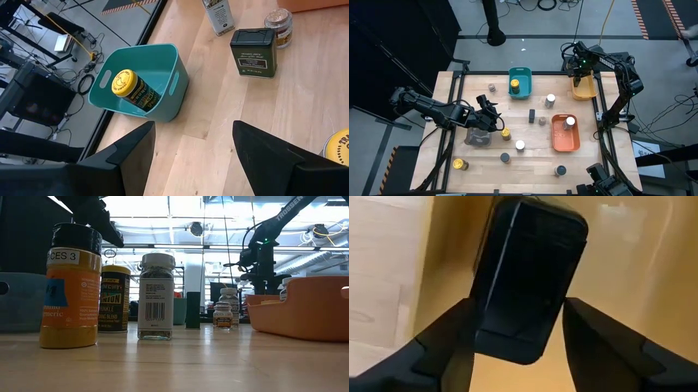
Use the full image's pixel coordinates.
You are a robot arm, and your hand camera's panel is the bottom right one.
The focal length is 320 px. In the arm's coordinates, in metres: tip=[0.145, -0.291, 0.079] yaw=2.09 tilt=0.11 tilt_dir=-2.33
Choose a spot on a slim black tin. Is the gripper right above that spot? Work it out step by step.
Slim black tin: pixel (528, 277)
Spot straight below the gripper: (519, 309)
Offset right in the picture ~ 0.003 m
Offset up in the picture ~ 0.011 m
Picture right, in the arm's axes = (cos(yaw), sin(yaw)) = (cos(2.09), sin(2.09)) = (-0.496, 0.868)
Picture up, in the arm's axes = (-sin(yaw), cos(yaw)) = (-0.868, -0.496)
Move = offset right * picture right + offset up * picture up = 0.003 * (-0.496, 0.868) + 0.011 * (-0.868, -0.496) = (-0.011, -0.003) m
Goal = tip + move = (0.145, -0.291) + (-0.011, -0.003) = (0.134, -0.294) m
Distance to move = sqrt((-0.011)**2 + (-0.003)**2) = 0.011 m
Lined up (within 0.02 m)? 0.011 < 0.02, so yes
